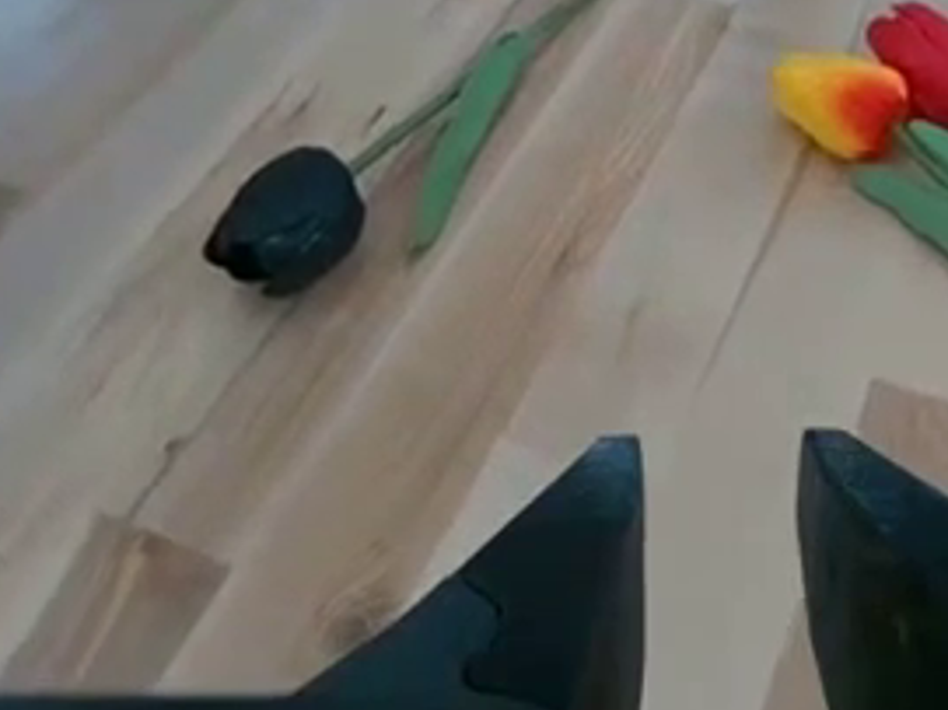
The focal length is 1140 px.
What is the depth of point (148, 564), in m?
0.278
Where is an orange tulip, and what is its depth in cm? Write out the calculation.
Pixel: (841, 96)
Opposite edges: (778, 106), (907, 106)
Size in the image = 907 - 778 = 129 px
Actual size ≈ 4.0 cm
Distance = focal length · actual size / size in the image = 1140 · 4.0 / 129 = 35.3 cm
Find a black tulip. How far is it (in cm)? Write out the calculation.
Pixel: (288, 229)
Opposite edges: (251, 282), (340, 157)
Size in the image = √((340 - 251)² + (282 - 157)²) = 153 px
Actual size ≈ 4.5 cm
Distance = focal length · actual size / size in the image = 1140 · 4.5 / 153 = 33.5 cm
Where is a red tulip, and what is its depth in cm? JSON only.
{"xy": [918, 43], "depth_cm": 35.9}
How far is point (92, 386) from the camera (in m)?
0.311
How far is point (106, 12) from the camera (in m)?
0.417
